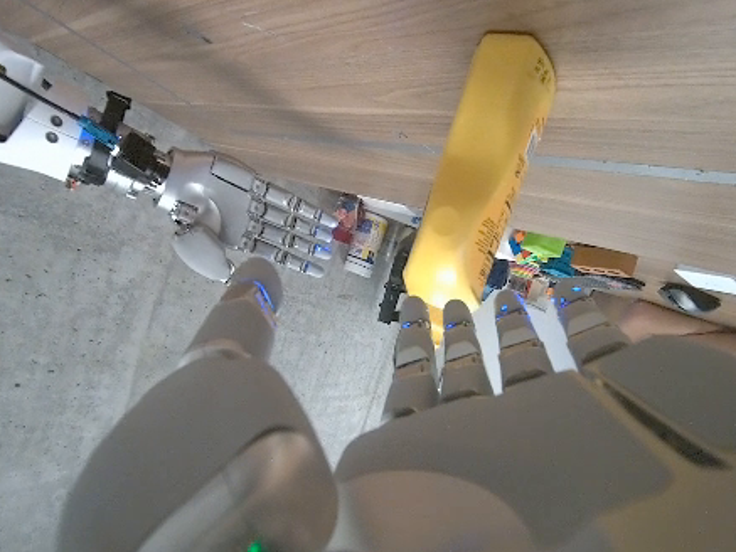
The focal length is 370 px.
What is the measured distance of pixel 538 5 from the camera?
0.211 m

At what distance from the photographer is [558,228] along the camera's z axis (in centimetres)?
54.9

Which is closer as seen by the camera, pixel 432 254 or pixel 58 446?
pixel 432 254

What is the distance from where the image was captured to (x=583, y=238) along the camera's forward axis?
551 millimetres

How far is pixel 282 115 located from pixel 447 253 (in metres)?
0.390

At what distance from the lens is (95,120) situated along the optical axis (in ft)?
1.023

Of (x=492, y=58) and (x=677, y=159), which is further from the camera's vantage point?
(x=677, y=159)

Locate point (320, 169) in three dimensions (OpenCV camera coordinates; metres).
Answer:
(-0.093, -0.189, 0.739)

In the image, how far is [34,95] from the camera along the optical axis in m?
0.289

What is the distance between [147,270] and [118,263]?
62 mm

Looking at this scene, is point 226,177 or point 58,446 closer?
point 226,177

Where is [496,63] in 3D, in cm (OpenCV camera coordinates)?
(7.6, -11.6, 23.4)

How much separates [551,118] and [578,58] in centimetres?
7.1

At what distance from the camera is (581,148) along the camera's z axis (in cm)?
32.8

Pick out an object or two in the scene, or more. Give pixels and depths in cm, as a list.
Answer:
- yellow mustard bottle (482,167): 23.5 cm

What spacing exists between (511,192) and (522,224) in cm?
37.7

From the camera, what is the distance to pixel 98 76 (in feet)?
2.282

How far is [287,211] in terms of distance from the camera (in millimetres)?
448
